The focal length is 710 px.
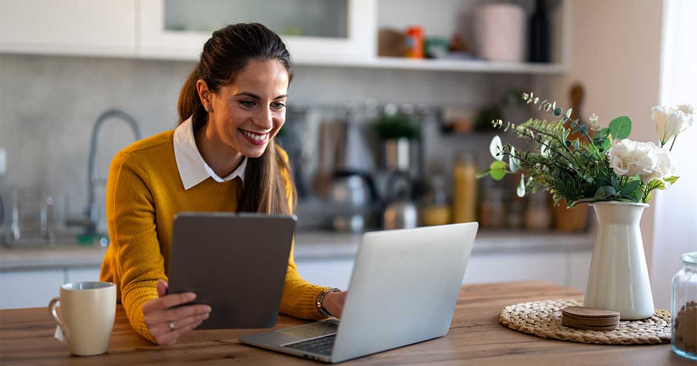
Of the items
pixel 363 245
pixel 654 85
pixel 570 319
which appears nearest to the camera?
pixel 363 245

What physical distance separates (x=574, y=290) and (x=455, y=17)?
6.28ft

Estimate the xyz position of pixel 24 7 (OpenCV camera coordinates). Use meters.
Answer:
(-1.15, -0.62, 2.52)

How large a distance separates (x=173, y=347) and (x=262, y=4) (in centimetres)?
189

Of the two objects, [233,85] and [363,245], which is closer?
[363,245]

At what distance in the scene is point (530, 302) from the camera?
5.07 feet

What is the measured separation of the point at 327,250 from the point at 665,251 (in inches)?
47.7

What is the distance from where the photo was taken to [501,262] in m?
2.85

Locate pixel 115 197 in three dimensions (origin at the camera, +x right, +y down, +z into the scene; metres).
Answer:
(-0.48, 0.03, 1.47)

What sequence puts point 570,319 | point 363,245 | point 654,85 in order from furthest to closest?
point 654,85 → point 570,319 → point 363,245

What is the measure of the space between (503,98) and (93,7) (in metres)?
1.88

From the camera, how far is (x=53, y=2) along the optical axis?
2543 mm

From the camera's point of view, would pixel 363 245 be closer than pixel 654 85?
Yes

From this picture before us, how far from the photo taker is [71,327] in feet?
3.66

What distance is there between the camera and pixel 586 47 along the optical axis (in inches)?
120

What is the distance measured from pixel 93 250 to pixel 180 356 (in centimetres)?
143

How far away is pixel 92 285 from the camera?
1.19 metres

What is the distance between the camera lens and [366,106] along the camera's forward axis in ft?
10.6

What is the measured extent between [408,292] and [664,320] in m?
0.56

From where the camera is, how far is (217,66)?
60.9 inches

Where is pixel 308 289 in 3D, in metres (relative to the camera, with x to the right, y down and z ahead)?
(-0.08, 0.22, 1.46)

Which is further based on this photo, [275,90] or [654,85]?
[654,85]

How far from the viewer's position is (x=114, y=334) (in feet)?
4.15
